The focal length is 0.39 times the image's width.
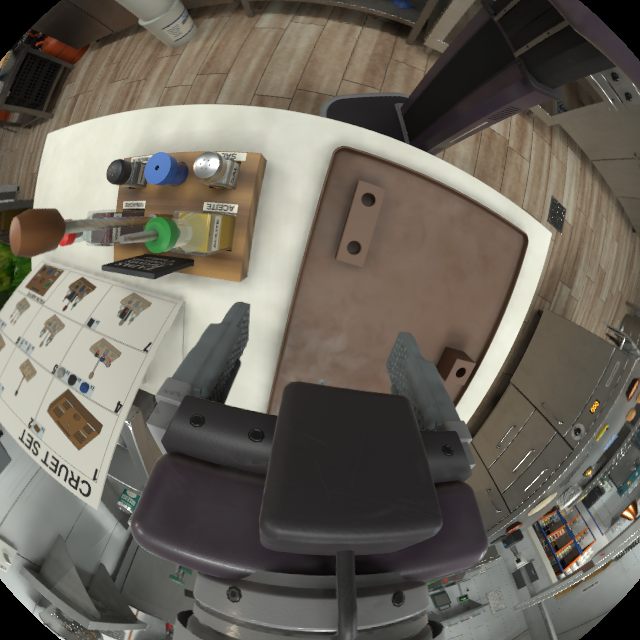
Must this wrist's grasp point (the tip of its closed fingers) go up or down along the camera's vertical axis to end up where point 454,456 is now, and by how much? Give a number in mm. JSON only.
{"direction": "down", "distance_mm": 35}

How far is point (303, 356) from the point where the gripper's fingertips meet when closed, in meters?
0.20

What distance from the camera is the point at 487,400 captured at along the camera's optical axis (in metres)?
1.51

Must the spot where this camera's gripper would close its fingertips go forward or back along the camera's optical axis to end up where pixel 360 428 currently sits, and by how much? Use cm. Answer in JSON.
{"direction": "back", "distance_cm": 11.2}

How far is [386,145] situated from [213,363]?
314 mm

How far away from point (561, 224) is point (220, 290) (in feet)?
6.66

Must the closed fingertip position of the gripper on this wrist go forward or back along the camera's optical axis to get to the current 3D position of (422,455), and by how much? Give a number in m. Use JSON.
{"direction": "back", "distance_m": 0.116}

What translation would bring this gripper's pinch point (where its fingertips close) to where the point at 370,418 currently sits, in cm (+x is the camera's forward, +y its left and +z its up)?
(-10.9, -0.9, -1.1)

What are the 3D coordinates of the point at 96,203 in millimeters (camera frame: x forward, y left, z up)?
(261, 374, 195)

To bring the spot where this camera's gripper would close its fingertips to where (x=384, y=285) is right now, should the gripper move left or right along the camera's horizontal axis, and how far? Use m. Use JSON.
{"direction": "right", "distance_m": 0.083}

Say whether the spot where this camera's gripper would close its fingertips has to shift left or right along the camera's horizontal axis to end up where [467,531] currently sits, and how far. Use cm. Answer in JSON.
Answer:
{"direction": "right", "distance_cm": 3.8}

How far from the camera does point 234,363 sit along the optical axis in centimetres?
12.9

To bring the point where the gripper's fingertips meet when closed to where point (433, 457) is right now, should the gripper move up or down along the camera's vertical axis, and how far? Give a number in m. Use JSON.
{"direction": "down", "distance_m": 0.033}

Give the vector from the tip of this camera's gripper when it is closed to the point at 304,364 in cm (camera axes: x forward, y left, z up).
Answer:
(19.8, 2.4, -5.4)

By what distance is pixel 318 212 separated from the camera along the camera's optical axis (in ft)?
0.92

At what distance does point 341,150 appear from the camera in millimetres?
251

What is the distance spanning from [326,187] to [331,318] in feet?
0.56

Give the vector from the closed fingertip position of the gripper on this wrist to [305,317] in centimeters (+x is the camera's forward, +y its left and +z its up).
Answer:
(17.2, 2.1, 1.4)

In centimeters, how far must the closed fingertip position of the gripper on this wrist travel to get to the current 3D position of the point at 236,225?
18.3

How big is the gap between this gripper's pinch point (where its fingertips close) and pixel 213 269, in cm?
19.0
